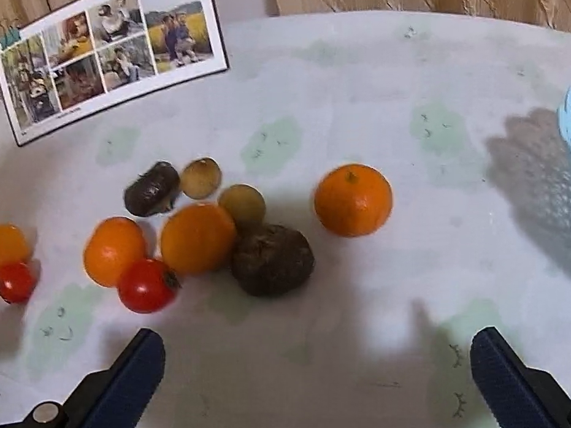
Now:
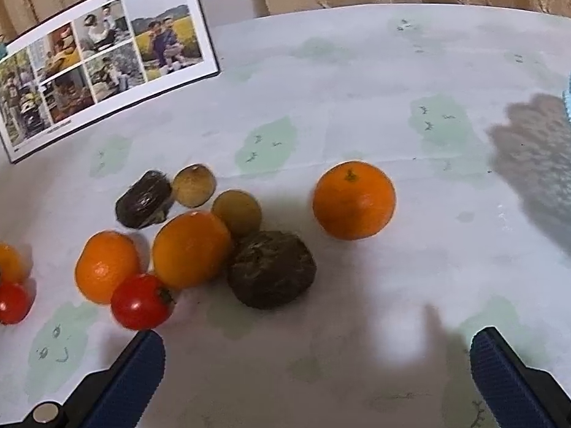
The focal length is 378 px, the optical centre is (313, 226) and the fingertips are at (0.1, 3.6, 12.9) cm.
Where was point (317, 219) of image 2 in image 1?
[317, 216]
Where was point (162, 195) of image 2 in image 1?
[170, 185]
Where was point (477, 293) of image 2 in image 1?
[464, 293]
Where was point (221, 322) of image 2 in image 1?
[222, 308]
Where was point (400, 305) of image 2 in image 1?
[391, 300]
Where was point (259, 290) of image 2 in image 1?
[261, 280]
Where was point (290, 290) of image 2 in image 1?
[289, 281]
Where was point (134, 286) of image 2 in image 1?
[140, 270]
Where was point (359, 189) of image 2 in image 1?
[359, 191]
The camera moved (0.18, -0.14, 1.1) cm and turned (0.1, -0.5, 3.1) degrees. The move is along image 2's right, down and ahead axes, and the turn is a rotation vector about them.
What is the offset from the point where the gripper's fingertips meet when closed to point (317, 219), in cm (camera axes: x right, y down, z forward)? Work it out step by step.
In image 1: (317, 216)
Lens distortion: small
With the camera's turn undone = (317, 216) rotated by (-0.1, 0.5, -3.1) degrees = (320, 216)
Shift in x = 320 - 317 = 3 px, too small to triangulate
Depth ≈ 18.2 cm
Right of the camera = (x - centre x) × depth / focal length = (317 - 313) × 18.2 / 378 = 0.2 cm
Down from the camera = (y - centre y) × depth / focal length = (219 - 226) × 18.2 / 378 = -0.3 cm
Offset = (right, down, depth) - fingertips = (0.2, -0.3, 18.2) - (0.1, 3.6, 12.9) = (0.1, -3.9, 5.3) cm
If I closed now, would that point be between the fingertips? no
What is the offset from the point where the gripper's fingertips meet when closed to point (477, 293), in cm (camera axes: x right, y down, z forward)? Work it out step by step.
In image 1: (464, 293)
Lens distortion: too large to triangulate
Depth ≈ 15.1 cm
Right of the camera ≈ 7.1 cm
Down from the camera ≈ 2.9 cm
Offset = (right, down, depth) - fingertips = (7.1, 2.9, 15.1) - (0.1, 3.6, 12.9) = (7.0, -0.7, 2.2) cm
If I closed now, would that point be between the fingertips? no
